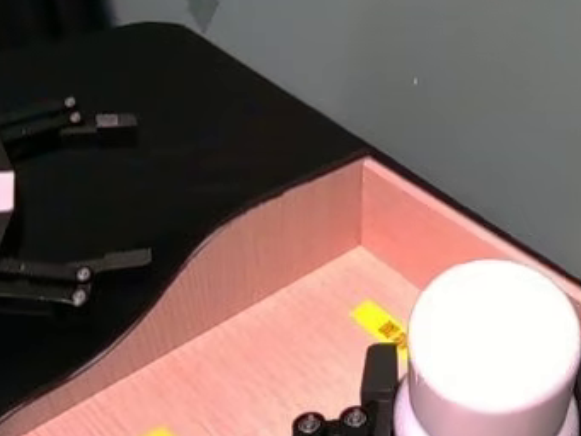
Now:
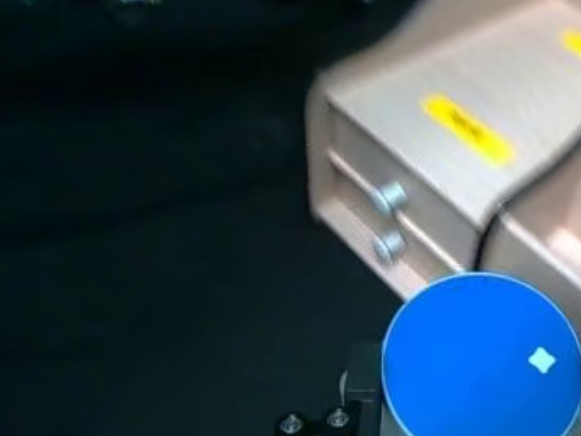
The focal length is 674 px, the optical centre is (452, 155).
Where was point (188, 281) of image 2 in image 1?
out of view
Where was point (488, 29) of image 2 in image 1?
[262, 308]
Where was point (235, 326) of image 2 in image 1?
out of view
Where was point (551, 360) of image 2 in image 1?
out of view
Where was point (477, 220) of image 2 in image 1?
out of view
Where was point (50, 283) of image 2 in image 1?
out of view
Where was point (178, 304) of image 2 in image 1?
out of view
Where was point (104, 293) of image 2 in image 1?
out of view
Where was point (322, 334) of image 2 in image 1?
out of view
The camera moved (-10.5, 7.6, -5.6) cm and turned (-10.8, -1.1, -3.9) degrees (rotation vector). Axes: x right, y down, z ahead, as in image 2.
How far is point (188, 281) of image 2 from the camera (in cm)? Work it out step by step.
Same point in image 1: out of view, so can't triangulate
Estimated depth ≈ 32.9 cm
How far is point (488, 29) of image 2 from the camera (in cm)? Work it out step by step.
Same point in image 1: (262, 308)
Lens distortion: small
With the camera's turn undone = (262, 308) rotated by (10.8, 1.1, 3.9) degrees = (275, 166)
Parallax in x = 275 - 488 = -213 px
Pixels from centre = 275 - 452 = -177 px
Depth = (focal length * move right - pixels from centre * move ahead) / parallax = (674 * (-10.5) - (-177) * (-5.6)) / (-213) = (-7077 - 991.2) / (-213) = -8068.2 / (-213) = 37.9 cm
